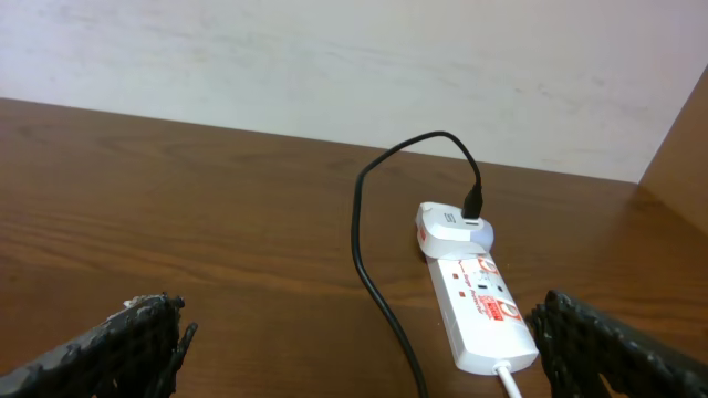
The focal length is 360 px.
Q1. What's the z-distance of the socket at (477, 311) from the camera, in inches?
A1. 11.3

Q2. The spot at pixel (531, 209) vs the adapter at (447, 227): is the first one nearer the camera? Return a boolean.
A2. false

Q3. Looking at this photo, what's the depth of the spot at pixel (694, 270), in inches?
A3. 16.9

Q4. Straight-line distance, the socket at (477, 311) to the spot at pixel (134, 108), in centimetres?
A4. 59.9

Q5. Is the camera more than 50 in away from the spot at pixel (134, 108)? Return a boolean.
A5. false

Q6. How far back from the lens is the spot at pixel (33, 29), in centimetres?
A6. 52.8

